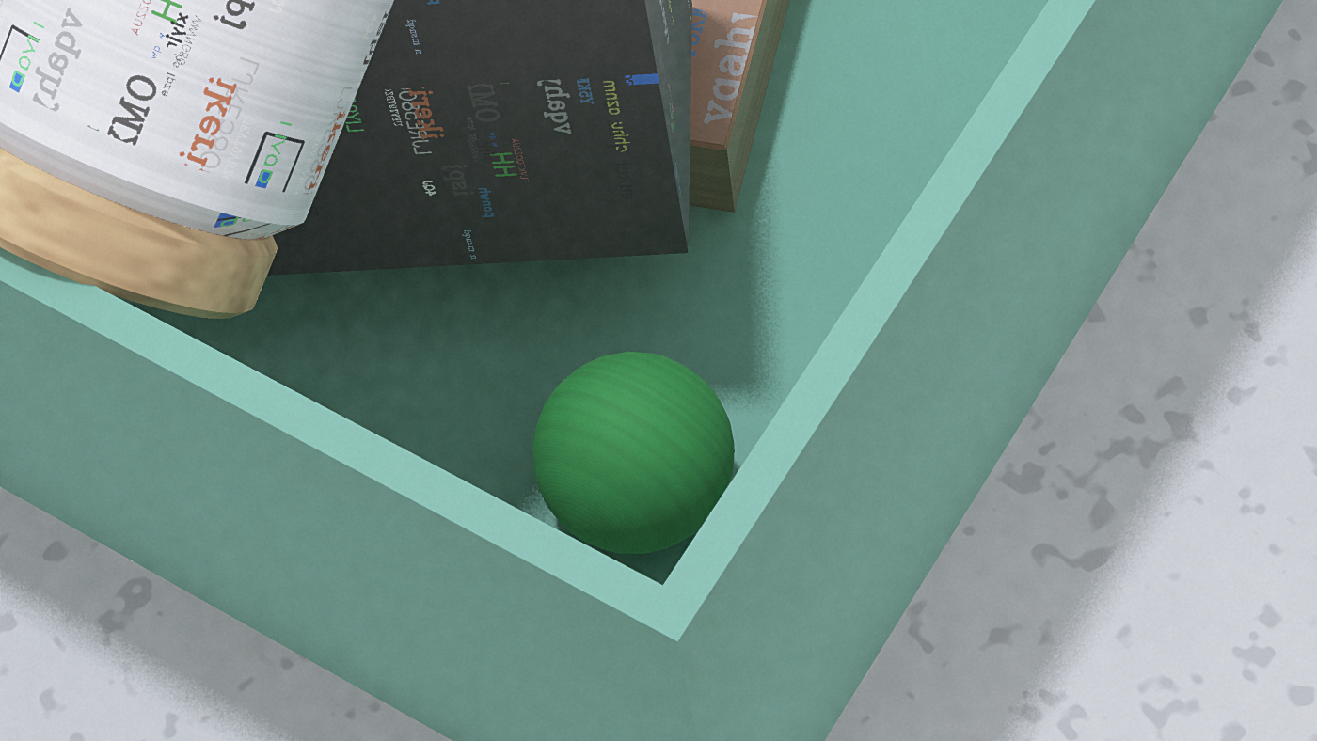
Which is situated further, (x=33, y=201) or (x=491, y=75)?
(x=491, y=75)

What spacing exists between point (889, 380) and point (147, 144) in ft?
0.427

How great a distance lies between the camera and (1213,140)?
64.2 cm

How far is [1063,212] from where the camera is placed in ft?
1.853

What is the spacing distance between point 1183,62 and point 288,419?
0.209 meters

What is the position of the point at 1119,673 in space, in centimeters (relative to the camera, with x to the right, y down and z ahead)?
(9.0, 5.9, 58.5)

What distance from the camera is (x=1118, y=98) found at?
0.563 meters

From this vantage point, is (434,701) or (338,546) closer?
(338,546)

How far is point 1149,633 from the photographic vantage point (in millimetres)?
589

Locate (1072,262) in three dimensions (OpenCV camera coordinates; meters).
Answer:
(0.081, -0.021, 0.590)

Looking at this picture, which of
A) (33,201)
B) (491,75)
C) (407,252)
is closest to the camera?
(33,201)

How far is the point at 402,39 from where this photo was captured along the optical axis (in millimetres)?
546

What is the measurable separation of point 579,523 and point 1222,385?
13.7 centimetres

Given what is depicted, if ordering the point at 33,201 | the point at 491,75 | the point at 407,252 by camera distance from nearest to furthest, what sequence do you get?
the point at 33,201 < the point at 491,75 < the point at 407,252

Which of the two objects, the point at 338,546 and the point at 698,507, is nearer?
the point at 338,546

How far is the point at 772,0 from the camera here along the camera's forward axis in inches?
25.30

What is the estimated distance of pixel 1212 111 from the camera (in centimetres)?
64.3

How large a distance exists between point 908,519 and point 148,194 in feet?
0.515

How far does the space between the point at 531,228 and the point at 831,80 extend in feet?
0.314

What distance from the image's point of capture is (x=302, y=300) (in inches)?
25.14

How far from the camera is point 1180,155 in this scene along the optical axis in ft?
2.082

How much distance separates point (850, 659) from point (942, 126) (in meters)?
0.132

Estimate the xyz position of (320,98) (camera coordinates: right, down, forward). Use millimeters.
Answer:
(-58, -46, 513)
